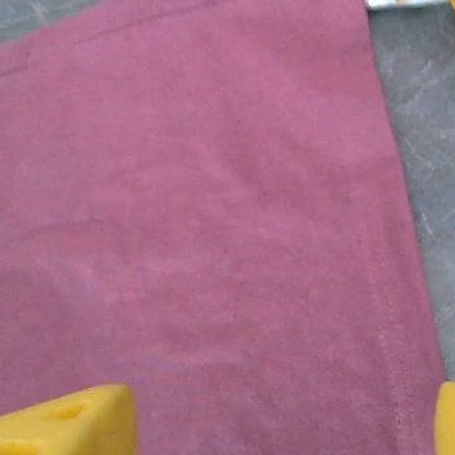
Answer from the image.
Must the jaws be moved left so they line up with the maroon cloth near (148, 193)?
yes
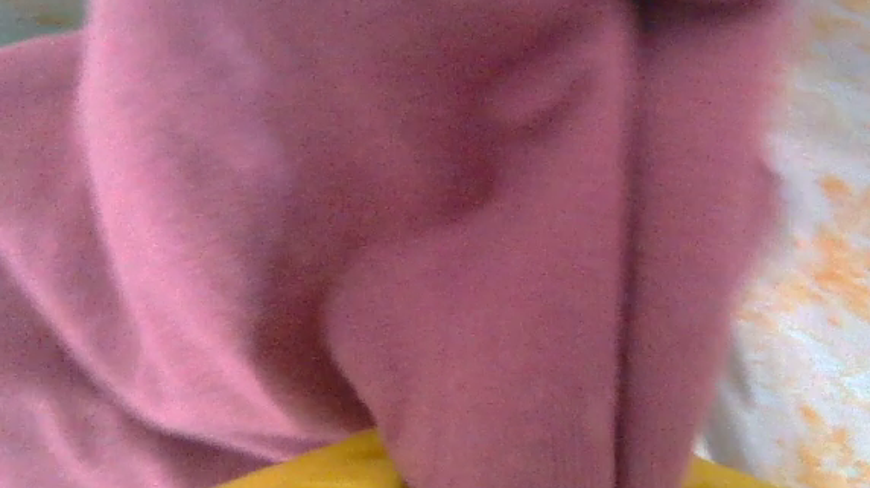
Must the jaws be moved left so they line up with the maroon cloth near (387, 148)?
yes
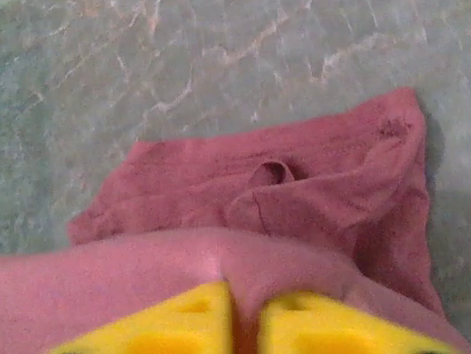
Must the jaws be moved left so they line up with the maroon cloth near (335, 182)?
no
